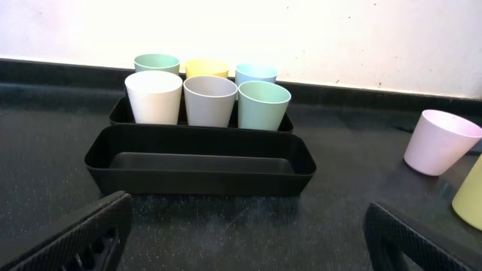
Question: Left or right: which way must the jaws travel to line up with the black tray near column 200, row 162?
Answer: left

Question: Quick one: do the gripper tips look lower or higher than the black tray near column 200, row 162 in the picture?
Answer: lower

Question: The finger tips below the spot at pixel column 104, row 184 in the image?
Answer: yes

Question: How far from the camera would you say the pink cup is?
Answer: approx. 34.0 cm

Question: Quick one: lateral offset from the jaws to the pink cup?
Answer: 27.2 cm to the right

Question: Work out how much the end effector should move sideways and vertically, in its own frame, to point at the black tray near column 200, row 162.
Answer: 6.1 cm to the left, 10.7 cm down

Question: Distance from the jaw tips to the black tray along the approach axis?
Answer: approx. 20.7 cm

